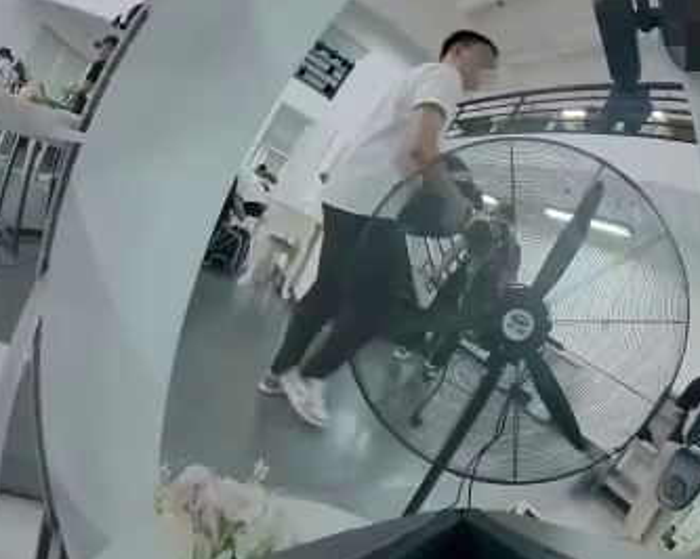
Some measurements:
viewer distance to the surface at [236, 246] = 289 cm
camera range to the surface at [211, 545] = 26 cm
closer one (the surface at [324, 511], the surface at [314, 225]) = the surface at [324, 511]
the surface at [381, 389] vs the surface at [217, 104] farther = the surface at [381, 389]
